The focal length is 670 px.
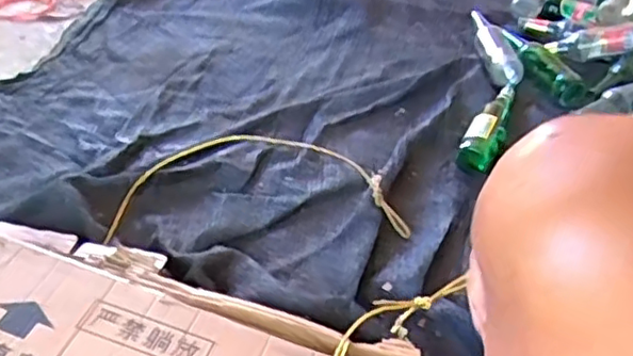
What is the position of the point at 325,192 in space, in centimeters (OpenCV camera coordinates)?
(1.6, 2.5, 118.3)

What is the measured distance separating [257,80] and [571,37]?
749 mm

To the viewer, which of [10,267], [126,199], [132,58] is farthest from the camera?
[132,58]

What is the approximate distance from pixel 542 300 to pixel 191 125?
3.753ft

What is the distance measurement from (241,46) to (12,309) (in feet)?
2.97

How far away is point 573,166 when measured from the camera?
10.63 inches

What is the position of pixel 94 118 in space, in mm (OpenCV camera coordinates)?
(-450, -120, 1377)

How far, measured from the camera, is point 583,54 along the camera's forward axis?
1.54 m

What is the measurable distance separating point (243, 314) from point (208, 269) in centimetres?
13.4

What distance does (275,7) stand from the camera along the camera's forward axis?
67.32 inches

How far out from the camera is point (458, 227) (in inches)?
44.38

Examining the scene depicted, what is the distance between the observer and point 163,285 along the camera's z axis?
952 millimetres

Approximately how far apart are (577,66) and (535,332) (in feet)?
4.61

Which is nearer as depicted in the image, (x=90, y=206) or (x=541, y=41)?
(x=90, y=206)

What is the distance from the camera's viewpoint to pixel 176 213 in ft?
3.77

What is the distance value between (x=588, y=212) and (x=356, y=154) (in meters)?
1.06

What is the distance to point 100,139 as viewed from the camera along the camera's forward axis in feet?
4.34

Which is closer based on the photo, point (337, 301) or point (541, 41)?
point (337, 301)

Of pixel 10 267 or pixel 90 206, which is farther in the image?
pixel 90 206

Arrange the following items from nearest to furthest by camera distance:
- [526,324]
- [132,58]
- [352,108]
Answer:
1. [526,324]
2. [352,108]
3. [132,58]

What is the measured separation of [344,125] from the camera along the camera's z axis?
135.5cm

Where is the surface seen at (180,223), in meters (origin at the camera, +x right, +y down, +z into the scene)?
(-0.227, 0.076, 1.132)

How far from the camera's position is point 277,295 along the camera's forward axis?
97.6 cm
